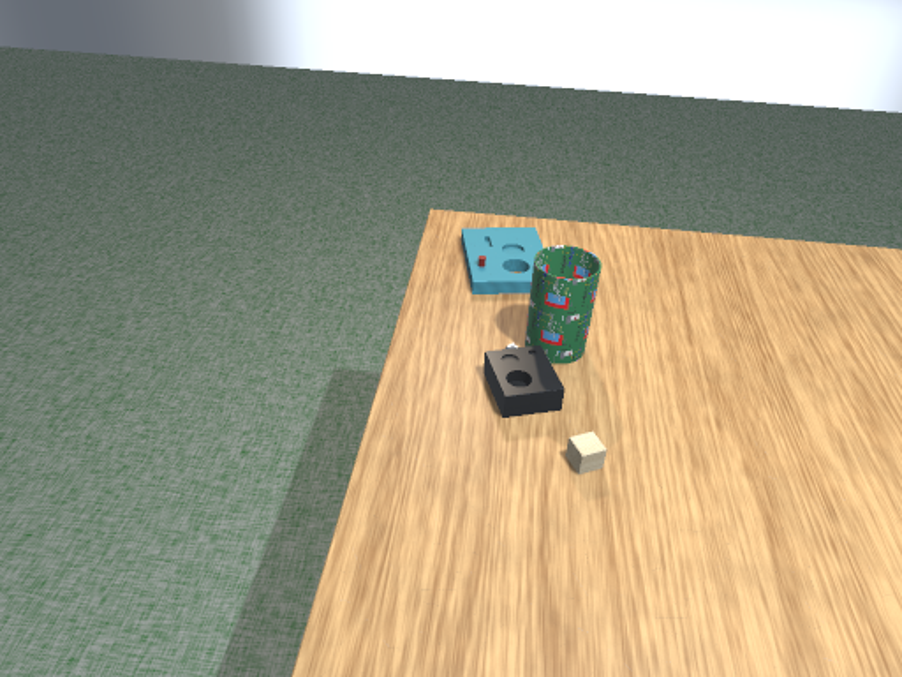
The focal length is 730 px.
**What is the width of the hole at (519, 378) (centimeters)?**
Approximately 3.7 centimeters

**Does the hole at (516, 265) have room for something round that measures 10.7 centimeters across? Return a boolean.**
False

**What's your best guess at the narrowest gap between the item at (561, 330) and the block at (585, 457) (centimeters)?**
Approximately 18.1 centimeters

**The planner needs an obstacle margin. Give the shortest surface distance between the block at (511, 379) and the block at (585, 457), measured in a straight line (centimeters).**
Approximately 8.1 centimeters

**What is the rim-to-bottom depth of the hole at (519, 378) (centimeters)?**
Approximately 2.0 centimeters

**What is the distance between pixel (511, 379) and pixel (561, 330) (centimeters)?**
Approximately 10.8 centimeters

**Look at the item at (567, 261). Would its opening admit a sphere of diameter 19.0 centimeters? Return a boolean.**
False

